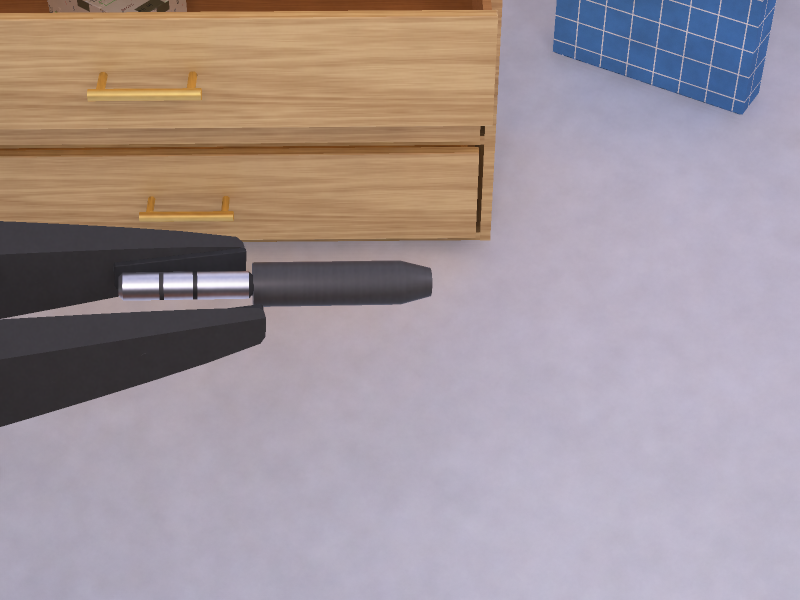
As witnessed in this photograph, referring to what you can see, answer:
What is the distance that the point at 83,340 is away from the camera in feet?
1.100

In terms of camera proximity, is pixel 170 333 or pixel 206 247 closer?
pixel 170 333

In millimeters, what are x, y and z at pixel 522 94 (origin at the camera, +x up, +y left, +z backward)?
(259, -154, -2023)

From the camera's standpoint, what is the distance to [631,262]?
1.792 metres

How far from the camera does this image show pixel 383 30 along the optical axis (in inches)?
56.31

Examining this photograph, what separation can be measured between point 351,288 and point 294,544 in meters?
1.168

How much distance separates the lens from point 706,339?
170.3 centimetres

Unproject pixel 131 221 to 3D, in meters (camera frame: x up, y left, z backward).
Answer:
(0.087, 0.297, -1.779)

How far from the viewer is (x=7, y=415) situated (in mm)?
338

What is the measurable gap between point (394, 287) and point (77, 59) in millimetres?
1142

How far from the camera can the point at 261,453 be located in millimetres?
1587

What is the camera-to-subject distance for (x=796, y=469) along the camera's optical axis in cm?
157.2

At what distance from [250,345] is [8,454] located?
4.227 feet

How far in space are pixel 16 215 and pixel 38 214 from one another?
24mm

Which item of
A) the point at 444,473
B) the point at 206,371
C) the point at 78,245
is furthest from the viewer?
the point at 206,371

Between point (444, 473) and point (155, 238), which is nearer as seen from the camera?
point (155, 238)

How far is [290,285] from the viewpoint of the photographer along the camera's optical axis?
36.1cm

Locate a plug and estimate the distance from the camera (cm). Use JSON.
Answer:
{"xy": [289, 284], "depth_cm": 36.0}
